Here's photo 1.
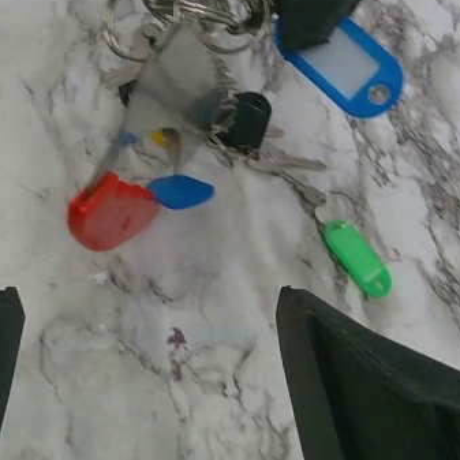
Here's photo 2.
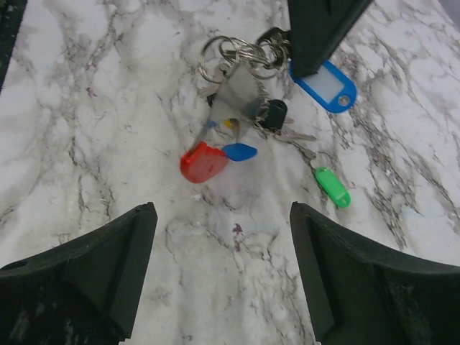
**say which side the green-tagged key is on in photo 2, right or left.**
right

